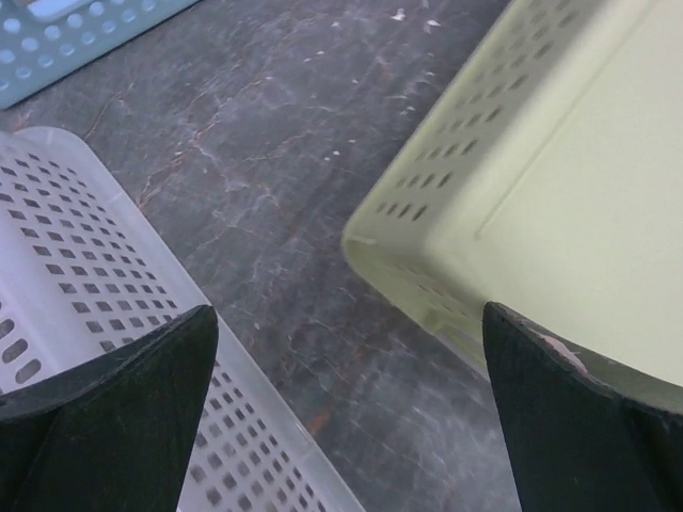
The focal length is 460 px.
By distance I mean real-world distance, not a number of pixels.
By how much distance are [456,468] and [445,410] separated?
0.105ft

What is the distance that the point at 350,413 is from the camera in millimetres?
263

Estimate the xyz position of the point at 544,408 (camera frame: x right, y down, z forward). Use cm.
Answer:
(4.5, 3.4, 10.0)

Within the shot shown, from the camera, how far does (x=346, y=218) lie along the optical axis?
0.292m

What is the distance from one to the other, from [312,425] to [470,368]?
9.7cm

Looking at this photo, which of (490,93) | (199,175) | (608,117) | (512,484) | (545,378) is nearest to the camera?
(545,378)

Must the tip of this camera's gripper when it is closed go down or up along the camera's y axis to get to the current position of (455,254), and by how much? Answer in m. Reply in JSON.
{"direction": "up", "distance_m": 0.020}

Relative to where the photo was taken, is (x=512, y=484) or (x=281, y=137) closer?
(x=512, y=484)

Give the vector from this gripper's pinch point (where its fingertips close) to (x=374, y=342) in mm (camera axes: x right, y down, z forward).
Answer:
(17, 32, 124)

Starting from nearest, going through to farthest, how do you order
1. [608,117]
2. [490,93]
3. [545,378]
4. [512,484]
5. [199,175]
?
[545,378]
[608,117]
[490,93]
[512,484]
[199,175]

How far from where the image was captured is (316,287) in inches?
11.05

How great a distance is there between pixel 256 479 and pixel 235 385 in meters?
0.064

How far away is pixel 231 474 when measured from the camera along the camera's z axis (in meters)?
0.195

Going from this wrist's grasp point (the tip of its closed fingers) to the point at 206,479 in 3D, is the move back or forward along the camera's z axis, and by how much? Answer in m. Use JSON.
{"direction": "forward", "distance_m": 0.030}

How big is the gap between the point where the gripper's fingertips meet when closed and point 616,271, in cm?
9.2

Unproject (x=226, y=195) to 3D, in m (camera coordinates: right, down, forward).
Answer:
(-0.073, -0.038, 0.294)

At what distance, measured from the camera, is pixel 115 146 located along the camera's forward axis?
302 millimetres

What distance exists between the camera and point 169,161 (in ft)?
0.984

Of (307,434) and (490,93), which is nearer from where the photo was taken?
(490,93)

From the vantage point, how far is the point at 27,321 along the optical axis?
174 millimetres

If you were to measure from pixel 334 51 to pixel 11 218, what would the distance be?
0.223 m

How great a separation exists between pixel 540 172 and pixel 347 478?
0.196 metres

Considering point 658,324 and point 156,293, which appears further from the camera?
point 156,293

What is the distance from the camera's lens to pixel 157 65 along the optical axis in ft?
1.040

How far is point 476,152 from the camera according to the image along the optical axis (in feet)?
0.476

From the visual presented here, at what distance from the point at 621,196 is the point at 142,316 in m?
0.213

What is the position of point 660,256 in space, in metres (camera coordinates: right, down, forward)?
(0.111, 0.000, 0.157)
